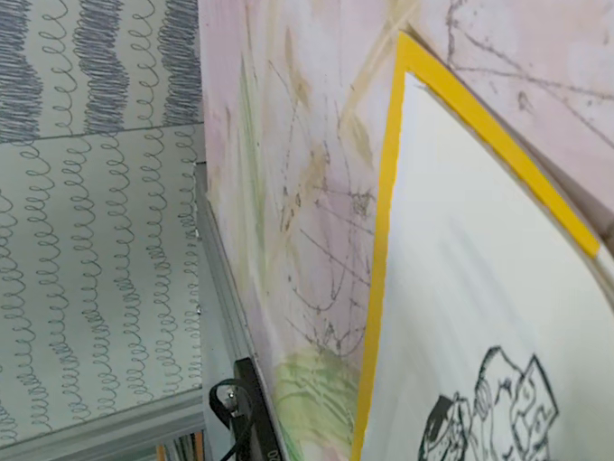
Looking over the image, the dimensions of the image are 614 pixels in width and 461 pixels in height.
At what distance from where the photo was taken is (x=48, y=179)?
59.8cm

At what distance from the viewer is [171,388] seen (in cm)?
79.0

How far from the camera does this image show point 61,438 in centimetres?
77.5

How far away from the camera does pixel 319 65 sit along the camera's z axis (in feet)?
0.750

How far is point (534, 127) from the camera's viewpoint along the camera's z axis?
0.107 metres

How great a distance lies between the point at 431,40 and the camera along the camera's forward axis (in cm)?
14.1

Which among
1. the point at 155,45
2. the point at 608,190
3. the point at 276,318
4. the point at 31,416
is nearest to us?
the point at 608,190

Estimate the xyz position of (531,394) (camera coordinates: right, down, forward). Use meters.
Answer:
(0.044, 0.031, 0.116)

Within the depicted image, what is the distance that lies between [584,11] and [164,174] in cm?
55.9

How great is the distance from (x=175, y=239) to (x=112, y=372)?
0.536 feet

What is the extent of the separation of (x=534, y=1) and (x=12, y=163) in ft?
1.794

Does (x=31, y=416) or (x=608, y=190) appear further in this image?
(x=31, y=416)

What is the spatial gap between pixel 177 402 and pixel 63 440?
0.105 metres

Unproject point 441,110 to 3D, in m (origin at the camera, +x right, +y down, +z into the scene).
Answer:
(0.031, -0.026, 0.139)

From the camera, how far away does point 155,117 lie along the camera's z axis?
1.935 ft

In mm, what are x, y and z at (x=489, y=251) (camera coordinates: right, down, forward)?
(39, 5, 127)

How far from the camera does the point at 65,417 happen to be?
30.19 inches

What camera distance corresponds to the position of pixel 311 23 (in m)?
0.230

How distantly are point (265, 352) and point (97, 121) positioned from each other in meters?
0.265

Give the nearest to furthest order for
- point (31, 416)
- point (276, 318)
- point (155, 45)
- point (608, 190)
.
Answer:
point (608, 190), point (276, 318), point (155, 45), point (31, 416)

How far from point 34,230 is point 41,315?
3.62 inches

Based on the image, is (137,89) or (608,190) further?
(137,89)
